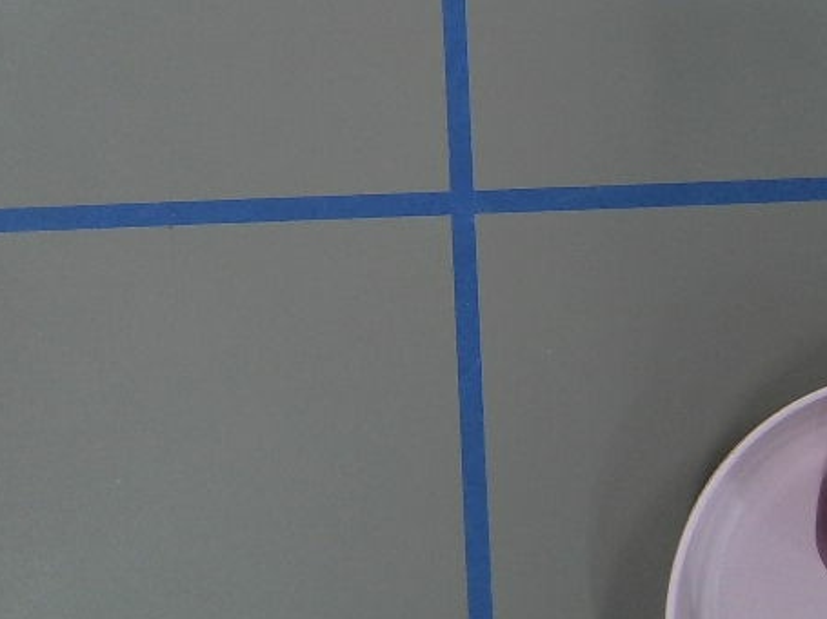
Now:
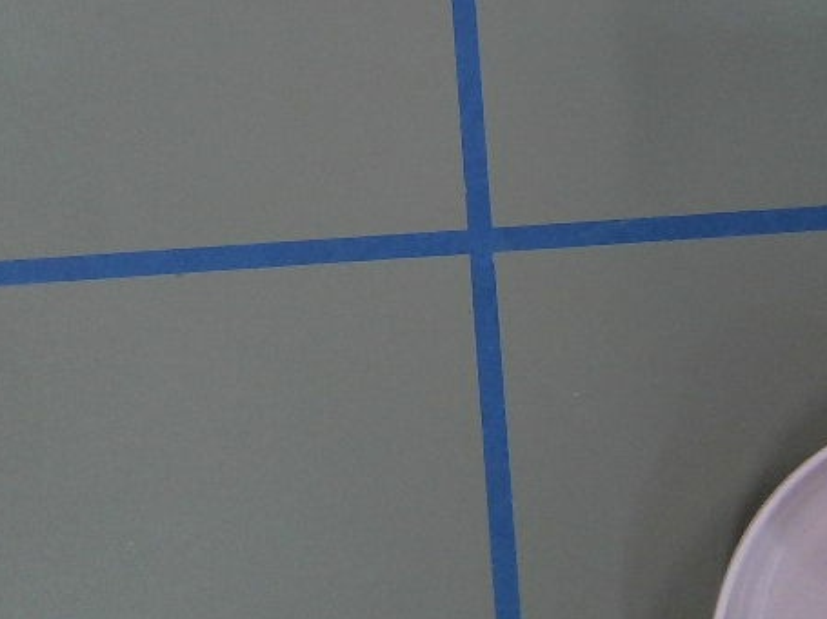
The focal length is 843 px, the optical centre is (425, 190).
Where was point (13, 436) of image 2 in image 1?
[8, 377]
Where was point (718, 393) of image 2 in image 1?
[687, 354]
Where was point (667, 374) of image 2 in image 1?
[638, 335]
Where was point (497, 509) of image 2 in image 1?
[470, 459]
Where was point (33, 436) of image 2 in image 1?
[27, 378]
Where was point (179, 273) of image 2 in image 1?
[170, 225]
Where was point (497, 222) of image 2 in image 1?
[478, 185]
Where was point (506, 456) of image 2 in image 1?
[480, 409]
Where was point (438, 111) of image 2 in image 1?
[425, 76]
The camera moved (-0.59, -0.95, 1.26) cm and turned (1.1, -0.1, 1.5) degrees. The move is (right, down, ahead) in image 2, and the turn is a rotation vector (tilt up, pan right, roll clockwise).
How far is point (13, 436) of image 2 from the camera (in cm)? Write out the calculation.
Match in image 1: (8, 377)
Lens distortion: small
Without the rotation = (8, 377) rotated by (-1.1, 0.1, -1.5) degrees = (13, 405)
Parallax in y = 405 − 436 = -31 px
Pixels from centre = 405 − 190 = 215 px
Depth = (focal length × move down − pixels from centre × move ahead) ÷ parallax = (843 × (-0.95) − 215 × 1.26) ÷ (-31) = (-800.85 − 270.9) ÷ (-31) = -1071.75 ÷ (-31) = 34.6 cm
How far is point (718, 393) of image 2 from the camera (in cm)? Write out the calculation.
Match in image 1: (687, 354)
Lens distortion: small
Without the rotation = (687, 354) rotated by (-1.1, 0.1, -1.5) degrees = (694, 364)
Parallax in y = 364 − 393 = -29 px
Pixels from centre = 364 − 190 = 174 px
Depth = (focal length × move down − pixels from centre × move ahead) ÷ parallax = (843 × (-0.95) − 174 × 1.26) ÷ (-29) = (-800.85 − 219.24) ÷ (-29) = -1020.09 ÷ (-29) = 35.2 cm
